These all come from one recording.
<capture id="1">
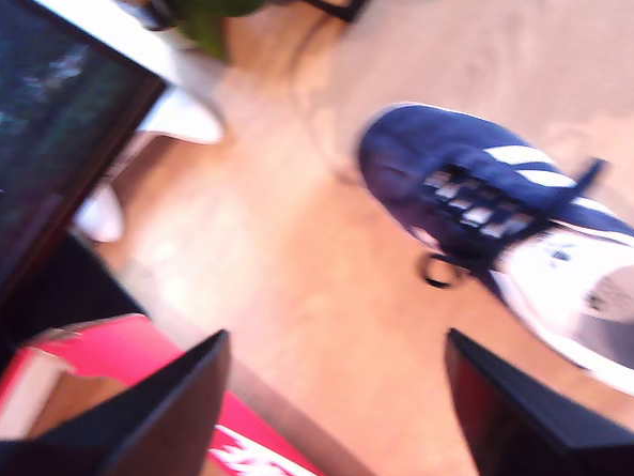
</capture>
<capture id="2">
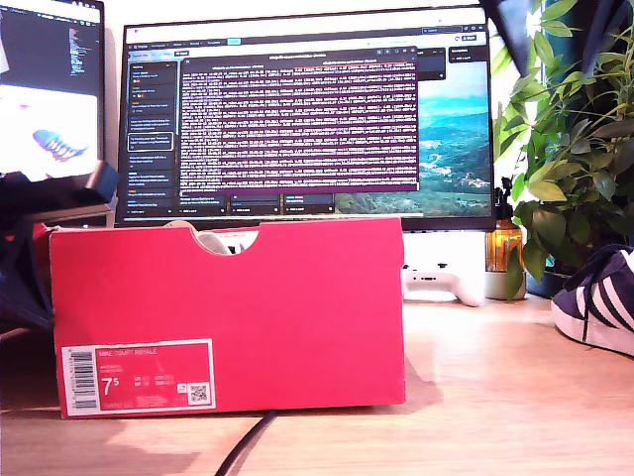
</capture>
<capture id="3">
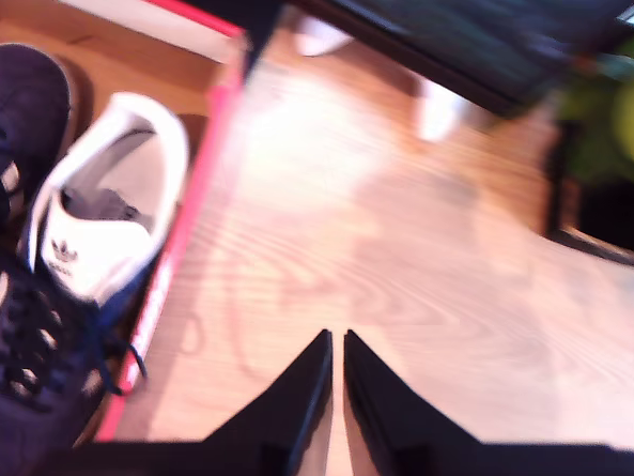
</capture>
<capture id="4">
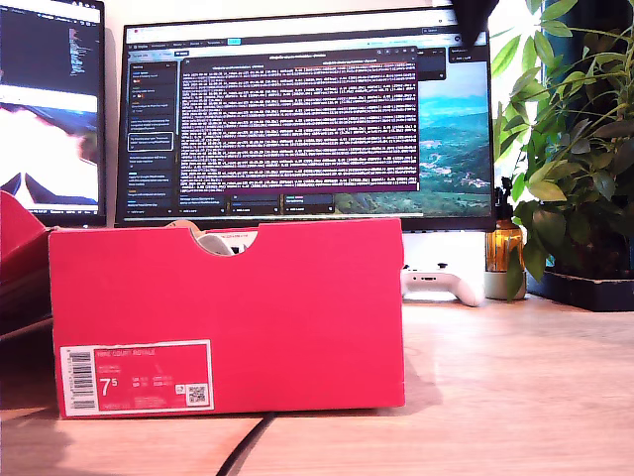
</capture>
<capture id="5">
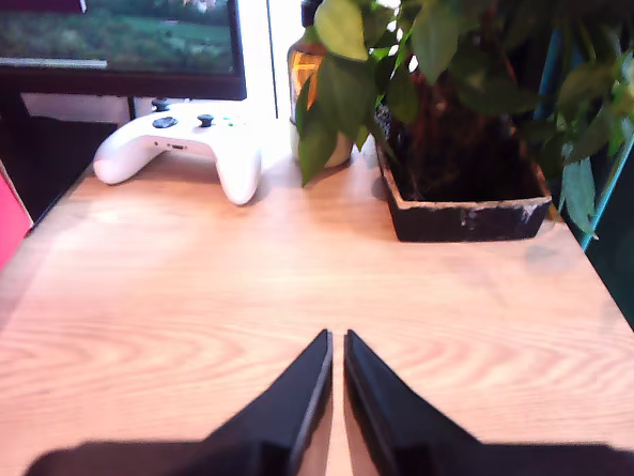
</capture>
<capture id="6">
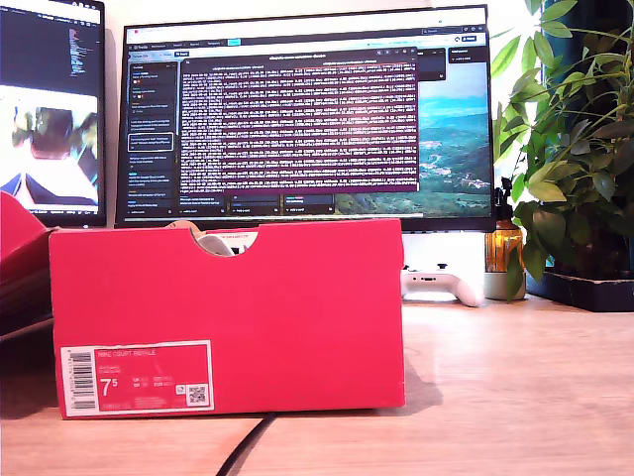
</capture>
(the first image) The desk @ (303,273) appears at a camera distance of 398 mm.
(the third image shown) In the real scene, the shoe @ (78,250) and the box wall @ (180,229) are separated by 65 mm, point to point.
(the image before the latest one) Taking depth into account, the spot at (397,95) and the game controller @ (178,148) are 206 mm apart.
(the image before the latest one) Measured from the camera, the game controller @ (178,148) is 448 mm away.
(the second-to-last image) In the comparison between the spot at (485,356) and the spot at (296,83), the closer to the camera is the spot at (485,356).
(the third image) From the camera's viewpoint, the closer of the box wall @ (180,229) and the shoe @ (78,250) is the shoe.
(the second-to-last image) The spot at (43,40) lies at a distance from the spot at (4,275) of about 176 mm.
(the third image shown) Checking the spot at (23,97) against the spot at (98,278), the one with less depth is the spot at (98,278).
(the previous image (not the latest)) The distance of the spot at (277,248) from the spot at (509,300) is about 180 mm.
